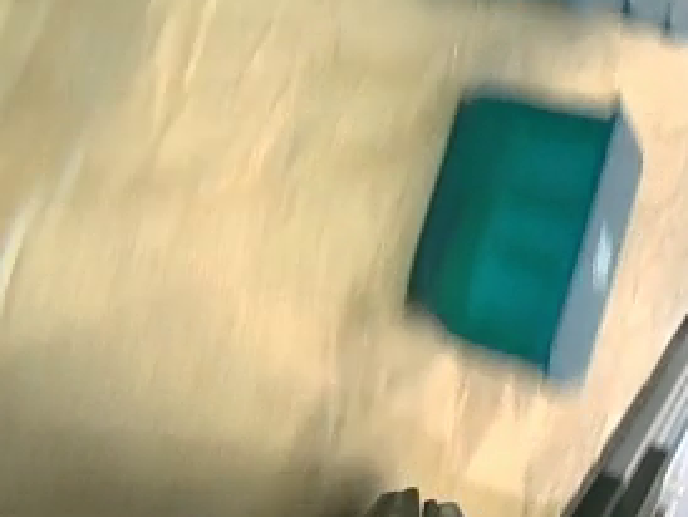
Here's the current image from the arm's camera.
depth of pixel (423, 214) (centimeters): 14.0
sensor-to-pixel (430, 227) distance (centimeters): 14.0
pixel (503, 99) vs pixel (295, 21) closest: pixel (295, 21)
farther item, pixel (104, 312) vs pixel (546, 455): pixel (546, 455)
pixel (548, 179) range from camera (centimeters): 13.4
dist pixel (295, 21) to pixel (423, 214) (centimeters): 4.8
Distance (pixel (548, 179), pixel (546, 455)) (centimeters): 14.8
